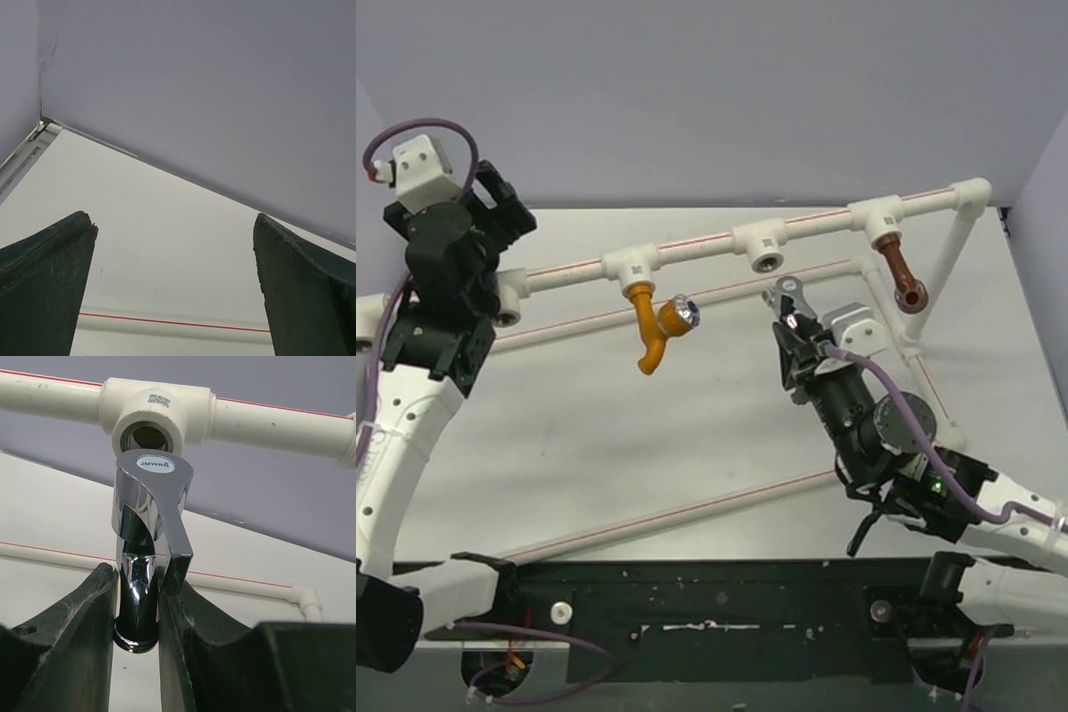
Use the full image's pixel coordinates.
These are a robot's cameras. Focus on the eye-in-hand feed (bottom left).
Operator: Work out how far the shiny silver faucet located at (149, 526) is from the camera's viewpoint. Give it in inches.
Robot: 4.4
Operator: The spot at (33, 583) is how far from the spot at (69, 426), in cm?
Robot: 39.3
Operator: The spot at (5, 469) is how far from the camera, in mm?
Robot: 759
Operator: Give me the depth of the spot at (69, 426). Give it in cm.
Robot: 72.4
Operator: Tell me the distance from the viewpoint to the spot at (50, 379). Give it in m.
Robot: 0.184
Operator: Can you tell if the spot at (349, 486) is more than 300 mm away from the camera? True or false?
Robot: true
